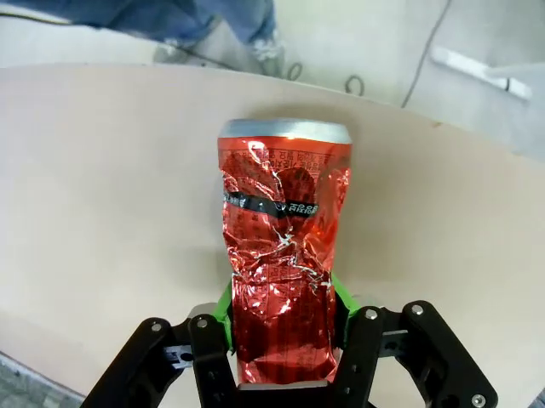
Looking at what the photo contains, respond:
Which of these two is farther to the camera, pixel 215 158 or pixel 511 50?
pixel 511 50

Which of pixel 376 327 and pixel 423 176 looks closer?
pixel 376 327

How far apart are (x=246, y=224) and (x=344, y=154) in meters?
0.046

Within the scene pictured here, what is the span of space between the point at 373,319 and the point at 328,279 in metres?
0.025

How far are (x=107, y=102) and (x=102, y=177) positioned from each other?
4.1 cm

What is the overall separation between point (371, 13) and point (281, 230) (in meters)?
0.969

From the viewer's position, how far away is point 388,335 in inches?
4.15

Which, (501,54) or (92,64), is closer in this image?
(92,64)

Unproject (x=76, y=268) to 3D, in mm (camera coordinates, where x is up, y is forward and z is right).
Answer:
(-39, 175, -130)

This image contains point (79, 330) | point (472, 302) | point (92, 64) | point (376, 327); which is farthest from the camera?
point (79, 330)

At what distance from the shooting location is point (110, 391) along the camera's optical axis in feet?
0.250

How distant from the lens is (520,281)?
0.157 metres

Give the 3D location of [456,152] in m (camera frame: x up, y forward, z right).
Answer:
(0.029, 0.138, 0.094)

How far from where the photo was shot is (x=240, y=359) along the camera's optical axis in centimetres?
12.2

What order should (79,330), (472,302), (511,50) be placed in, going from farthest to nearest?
(511,50) > (79,330) > (472,302)

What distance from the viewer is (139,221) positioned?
161mm

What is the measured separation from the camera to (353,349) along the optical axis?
92mm

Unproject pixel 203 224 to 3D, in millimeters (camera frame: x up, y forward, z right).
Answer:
(-8, 158, -36)

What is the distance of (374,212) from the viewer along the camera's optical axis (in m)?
0.151

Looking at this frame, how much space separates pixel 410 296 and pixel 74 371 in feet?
0.928

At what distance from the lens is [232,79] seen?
13.5 centimetres

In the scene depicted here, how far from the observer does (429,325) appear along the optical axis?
0.100m

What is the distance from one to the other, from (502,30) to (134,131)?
4.195ft
